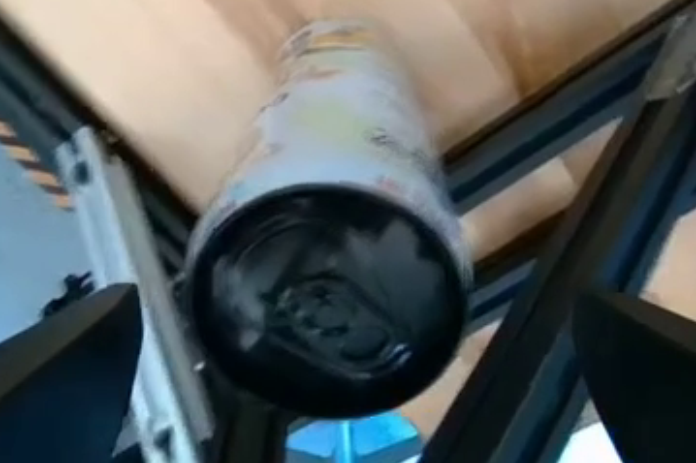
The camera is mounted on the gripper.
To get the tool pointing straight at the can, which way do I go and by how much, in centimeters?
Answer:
left 0.5, up 1.3
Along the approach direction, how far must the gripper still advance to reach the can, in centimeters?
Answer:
1.2
